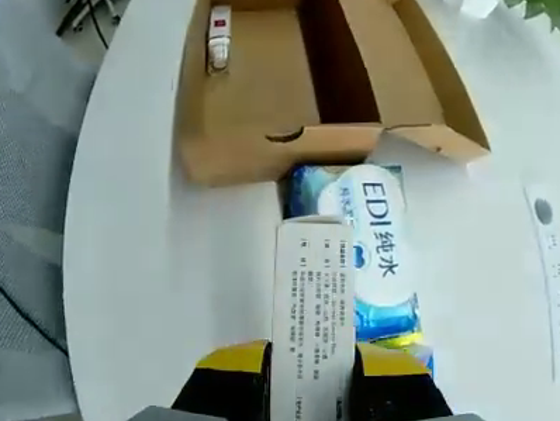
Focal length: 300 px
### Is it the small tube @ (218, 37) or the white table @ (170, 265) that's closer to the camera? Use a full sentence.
Comparing how far the small tube @ (218, 37) and the white table @ (170, 265) are from the camera, the nearer is the white table.

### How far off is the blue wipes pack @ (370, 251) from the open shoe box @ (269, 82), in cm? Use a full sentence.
Going straight from the open shoe box @ (269, 82) to the blue wipes pack @ (370, 251) covers 22.7 cm.

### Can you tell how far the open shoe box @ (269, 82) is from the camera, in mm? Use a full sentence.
From the viewpoint of this photo, the open shoe box @ (269, 82) is 320 mm away.

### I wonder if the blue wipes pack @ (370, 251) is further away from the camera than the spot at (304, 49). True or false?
False.

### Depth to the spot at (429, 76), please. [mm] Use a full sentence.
From where the picture was taken, the spot at (429, 76) is about 324 mm away.

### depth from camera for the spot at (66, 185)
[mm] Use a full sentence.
Along the camera's viewing axis, the spot at (66, 185) is 290 mm out.

